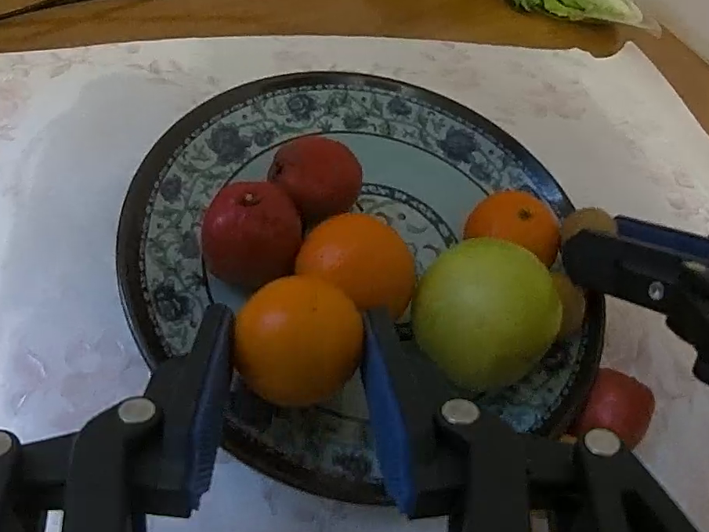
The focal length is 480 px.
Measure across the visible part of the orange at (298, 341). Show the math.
Actual span ~ 3.2 cm
Opposite edges: (298, 276), (298, 406)
Span in pixels = 406 - 276 = 130 px
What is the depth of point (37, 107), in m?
0.210
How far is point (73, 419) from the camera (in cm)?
12.0
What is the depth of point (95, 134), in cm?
20.1
